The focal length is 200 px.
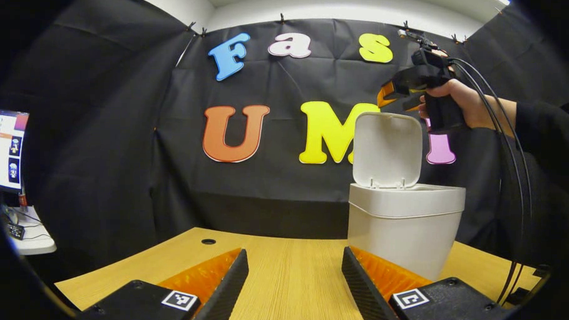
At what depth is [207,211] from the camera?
2.567 ft

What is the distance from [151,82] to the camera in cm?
69.6

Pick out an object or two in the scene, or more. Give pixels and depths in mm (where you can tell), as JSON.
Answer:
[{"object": "white desktop bin", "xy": [403, 230], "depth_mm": 223}, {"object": "wooden table", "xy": [288, 307], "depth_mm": 281}, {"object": "monitor", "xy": [7, 149]}, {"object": "small white side table", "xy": [27, 240]}]

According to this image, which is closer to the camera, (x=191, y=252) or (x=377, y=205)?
(x=377, y=205)

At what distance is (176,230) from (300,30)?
51.07 inches

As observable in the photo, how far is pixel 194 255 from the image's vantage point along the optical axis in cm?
46.5

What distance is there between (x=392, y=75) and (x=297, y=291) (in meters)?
0.998

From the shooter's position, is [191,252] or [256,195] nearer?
[191,252]

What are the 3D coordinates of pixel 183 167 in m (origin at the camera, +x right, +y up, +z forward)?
(-0.436, -0.035, 0.786)

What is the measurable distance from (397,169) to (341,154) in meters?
0.359

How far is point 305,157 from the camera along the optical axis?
77.5cm

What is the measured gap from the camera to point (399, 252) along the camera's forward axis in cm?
22.3

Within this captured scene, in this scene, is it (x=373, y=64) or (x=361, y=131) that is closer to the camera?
(x=361, y=131)

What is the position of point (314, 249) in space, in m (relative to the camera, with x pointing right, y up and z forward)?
(0.096, -0.337, 0.596)

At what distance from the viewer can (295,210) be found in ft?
2.447

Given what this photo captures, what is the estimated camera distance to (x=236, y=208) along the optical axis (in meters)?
0.770

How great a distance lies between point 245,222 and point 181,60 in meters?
0.976

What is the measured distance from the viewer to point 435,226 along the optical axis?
0.216 metres
